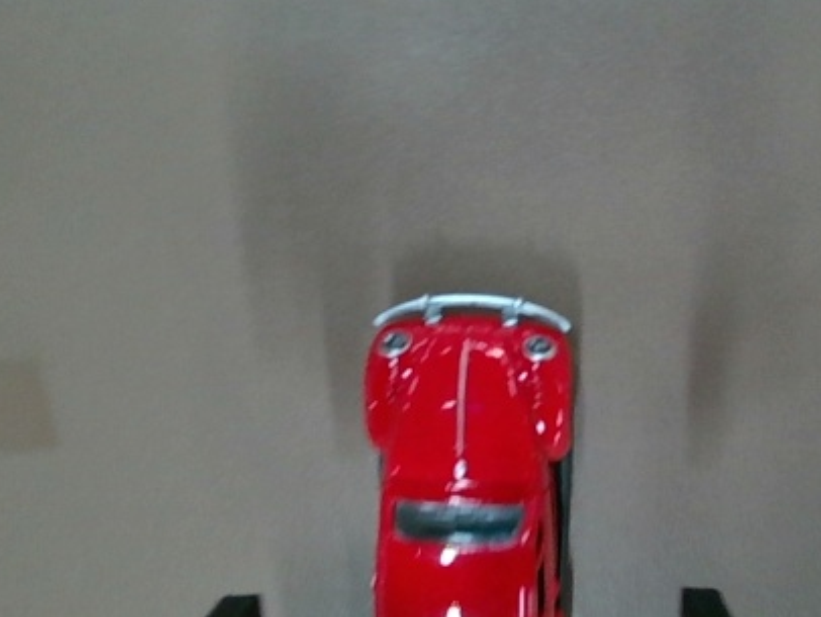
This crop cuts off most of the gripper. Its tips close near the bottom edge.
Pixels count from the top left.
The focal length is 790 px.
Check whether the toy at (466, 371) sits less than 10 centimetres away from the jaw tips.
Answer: Yep
